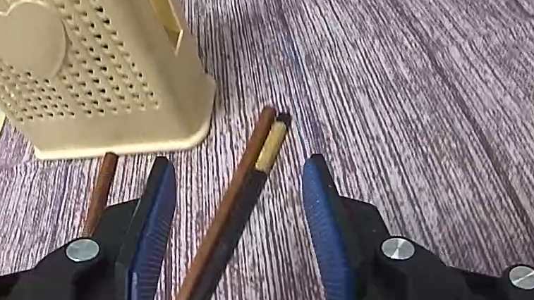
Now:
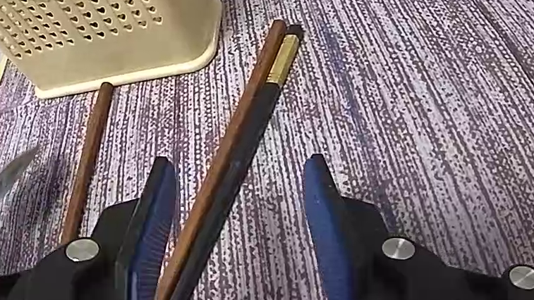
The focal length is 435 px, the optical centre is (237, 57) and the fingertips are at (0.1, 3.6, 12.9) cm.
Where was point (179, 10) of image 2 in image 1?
[176, 97]
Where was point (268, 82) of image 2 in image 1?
[255, 169]
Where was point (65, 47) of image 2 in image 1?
[66, 118]
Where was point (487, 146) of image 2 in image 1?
[452, 240]
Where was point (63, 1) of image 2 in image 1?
[66, 80]
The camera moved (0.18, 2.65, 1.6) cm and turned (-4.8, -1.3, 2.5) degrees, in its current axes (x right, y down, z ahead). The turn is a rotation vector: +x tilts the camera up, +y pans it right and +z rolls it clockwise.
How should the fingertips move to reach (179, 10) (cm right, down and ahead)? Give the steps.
Match in image 1: (176, 97)
Lens distortion: small
With the camera's turn undone = (176, 97) rotated by (4.8, 1.3, -2.5) degrees = (187, 63)
Shift in y = 63 − 10 = 53 px
Pixels from centre = 63 − 57 = 6 px
Depth = (focal length × move down − pixels from centre × move ahead) ÷ shift = (435 × 2.65 − 6 × 1.6) ÷ 53 = (1152.75 − 9.6) ÷ 53 = 1143.15 ÷ 53 = 21.6 cm
Right of the camera = (x − centre x) × depth ÷ focal length = (179 − 237) × 21.6 ÷ 435 = -2.9 cm
Down from the camera = (y − centre y) × depth ÷ focal length = (10 − 57) × 21.6 ÷ 435 = -2.3 cm
From the fingertips = (right, down, depth) − fingertips = (-2.9, -2.3, 21.6) − (0.1, 3.6, 12.9) = (-3.0, -5.9, 8.7) cm
Between the fingers? no
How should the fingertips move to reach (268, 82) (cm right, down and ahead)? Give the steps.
Match in image 1: (255, 169)
Lens distortion: small
With the camera's turn undone = (255, 169) rotated by (4.8, 1.3, -2.5) degrees = (268, 130)
Shift in y = 130 − 82 = 48 px
Pixels from centre = 130 − 57 = 73 px
Depth = (focal length × move down − pixels from centre × move ahead) ÷ shift = (435 × 2.65 − 73 × 1.6) ÷ 48 = (1152.75 − 116.8) ÷ 48 = 1035.95 ÷ 48 = 21.6 cm
Right of the camera = (x − centre x) × depth ÷ focal length = (268 − 237) × 21.6 ÷ 435 = 1.5 cm
Down from the camera = (y − centre y) × depth ÷ focal length = (82 − 57) × 21.6 ÷ 435 = 1.2 cm
From the fingertips = (right, down, depth) − fingertips = (1.5, 1.2, 21.6) − (0.1, 3.6, 12.9) = (1.4, -2.4, 8.7) cm
Between the fingers? no
